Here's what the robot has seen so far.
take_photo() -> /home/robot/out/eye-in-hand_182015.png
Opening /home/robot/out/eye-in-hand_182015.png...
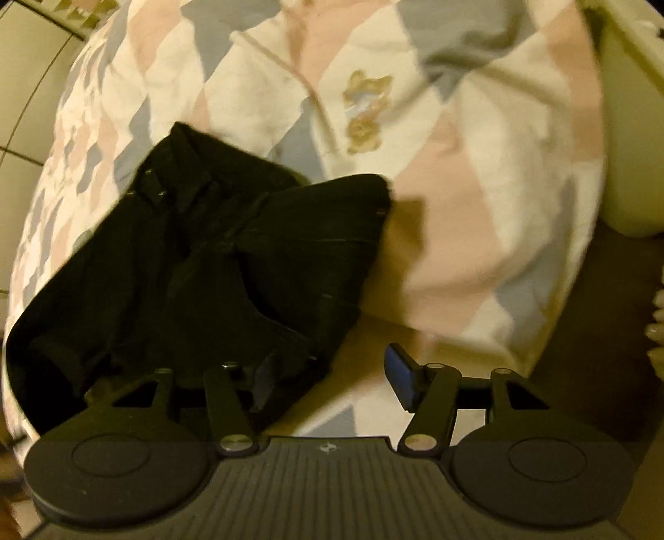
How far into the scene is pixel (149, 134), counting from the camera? About 0.321 m
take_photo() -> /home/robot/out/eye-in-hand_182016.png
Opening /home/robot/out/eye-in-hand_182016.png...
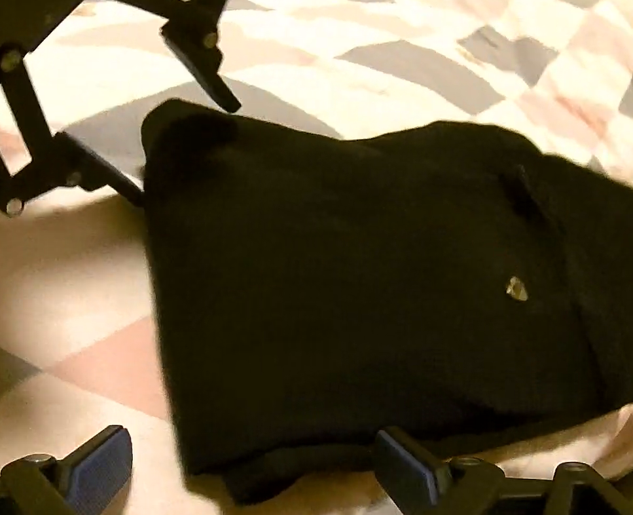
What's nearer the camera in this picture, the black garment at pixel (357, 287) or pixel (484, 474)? Pixel (484, 474)
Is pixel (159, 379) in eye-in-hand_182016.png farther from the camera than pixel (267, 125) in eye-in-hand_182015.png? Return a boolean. False
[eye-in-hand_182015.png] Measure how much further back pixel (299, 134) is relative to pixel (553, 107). About 0.088 m
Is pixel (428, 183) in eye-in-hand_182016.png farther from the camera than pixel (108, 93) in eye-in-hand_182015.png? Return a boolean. False
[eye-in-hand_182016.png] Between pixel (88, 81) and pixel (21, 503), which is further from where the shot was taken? Pixel (88, 81)
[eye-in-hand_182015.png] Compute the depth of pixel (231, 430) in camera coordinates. About 0.061 m
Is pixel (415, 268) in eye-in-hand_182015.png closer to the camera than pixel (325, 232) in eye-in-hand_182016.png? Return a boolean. True
